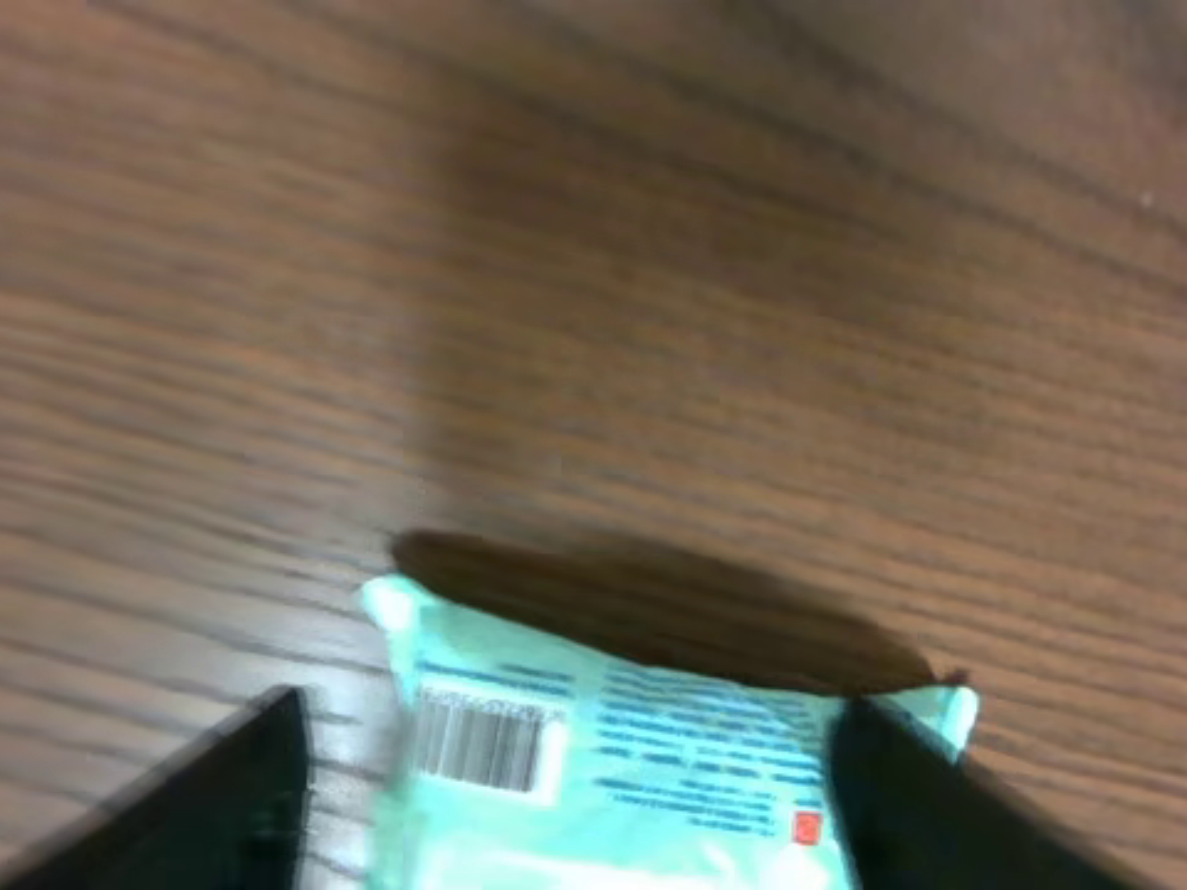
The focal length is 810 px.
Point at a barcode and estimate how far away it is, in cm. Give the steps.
Position in the image: (480, 737)
Endpoints: (417, 729), (545, 752)
Size in the image = √((545 - 417)² + (752 - 729)²) = 130 px
True size ≈ 2.2 cm
Distance = focal length × true size / size in the image = 810 × 2.2 / 130 = 13.7 cm
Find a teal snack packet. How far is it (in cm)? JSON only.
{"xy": [602, 775], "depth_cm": 13.4}
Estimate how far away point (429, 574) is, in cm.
15.9
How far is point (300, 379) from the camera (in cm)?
15.3
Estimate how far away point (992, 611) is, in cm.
16.6
